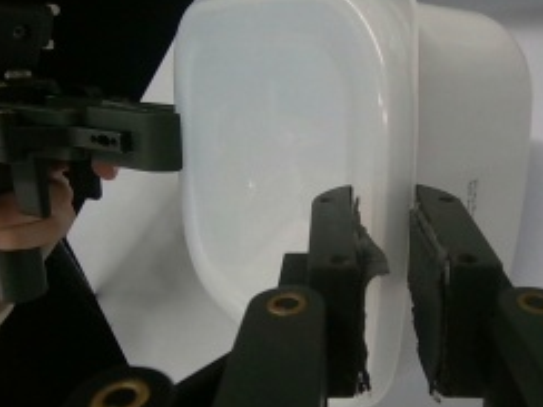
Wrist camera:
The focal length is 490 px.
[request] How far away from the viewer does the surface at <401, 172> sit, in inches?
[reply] 3.7 in, roughly.
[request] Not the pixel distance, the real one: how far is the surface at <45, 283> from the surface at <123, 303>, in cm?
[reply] approx 12.0 cm
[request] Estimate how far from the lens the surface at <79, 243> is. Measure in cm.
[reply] The surface at <79, 243> sits about 51.7 cm away.
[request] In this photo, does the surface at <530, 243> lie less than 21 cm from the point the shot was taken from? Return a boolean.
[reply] true
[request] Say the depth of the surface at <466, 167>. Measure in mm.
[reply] 123 mm.
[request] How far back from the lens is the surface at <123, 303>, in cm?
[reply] 38.9 cm from the camera.
